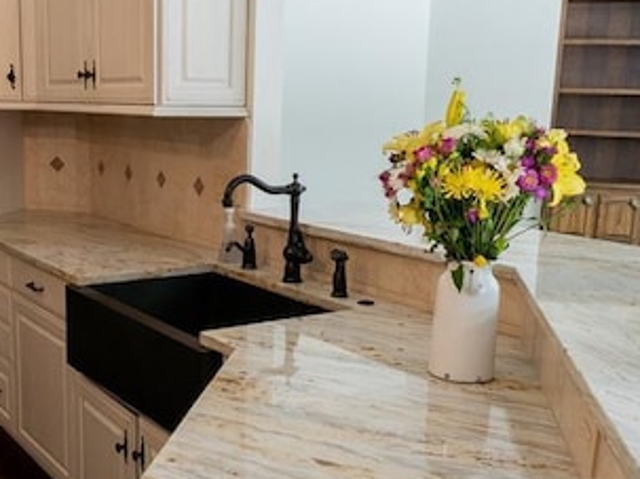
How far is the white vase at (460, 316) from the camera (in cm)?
163.3
